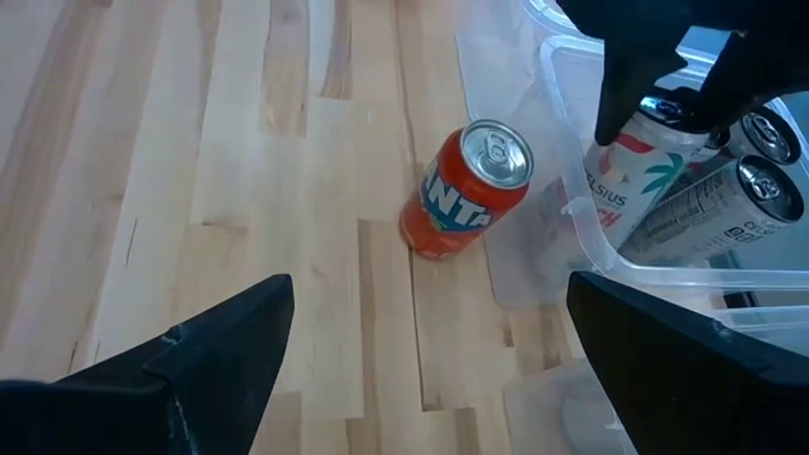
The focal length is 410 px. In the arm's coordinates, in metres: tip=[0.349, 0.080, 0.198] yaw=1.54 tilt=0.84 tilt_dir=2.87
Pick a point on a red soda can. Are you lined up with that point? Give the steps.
Red soda can: pixel (473, 187)
Spot straight below the gripper: (338, 375)
Error right in the image ≈ 0.063 m
Error up in the image ≈ 0.104 m
Image right, in the arm's axes = (cos(yaw), sin(yaw)) = (cos(1.54), sin(1.54)) = (0.031, 1.000)
Image up, in the arm's axes = (-sin(yaw), cos(yaw)) = (-1.000, 0.031)
Move = error right × image right + error up × image up = 0.063 × (0.031, 1.000) + 0.104 × (-1.000, 0.031) = (-0.102, 0.066) m
Goal = tip + move = (0.349, 0.080) + (-0.102, 0.066) = (0.247, 0.146) m
Distance to move = √((-0.102)² + 0.066²) = 0.121 m
Lined up (within 0.02 m)? 0.121 ≥ 0.02, so no
